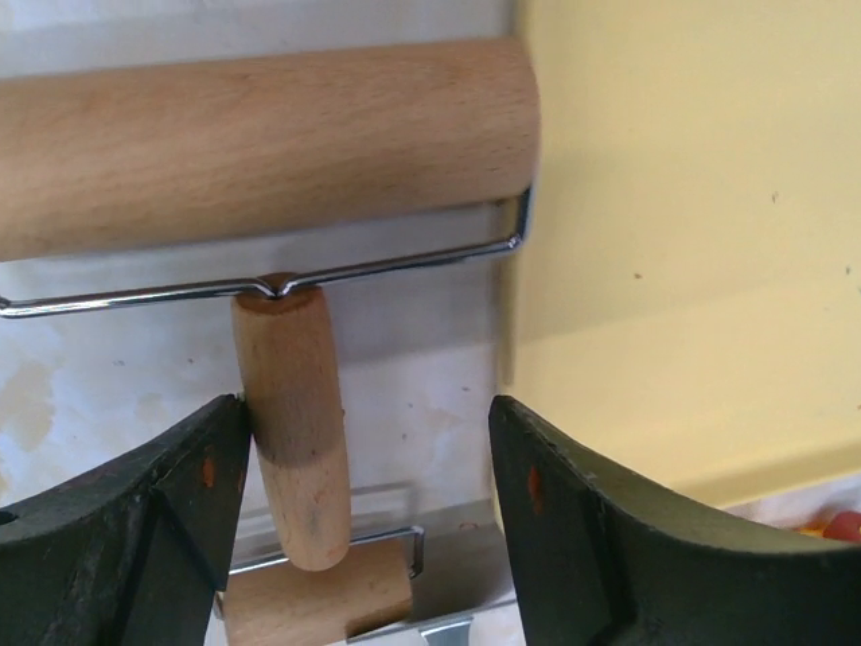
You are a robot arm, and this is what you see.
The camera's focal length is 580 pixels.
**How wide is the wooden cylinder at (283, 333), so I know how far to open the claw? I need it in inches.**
approximately 1in

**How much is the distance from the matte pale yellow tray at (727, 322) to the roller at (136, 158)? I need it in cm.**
approximately 18cm

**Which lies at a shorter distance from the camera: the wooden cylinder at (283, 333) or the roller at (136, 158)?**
the roller

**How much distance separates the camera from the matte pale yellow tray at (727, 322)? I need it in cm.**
approximately 19cm

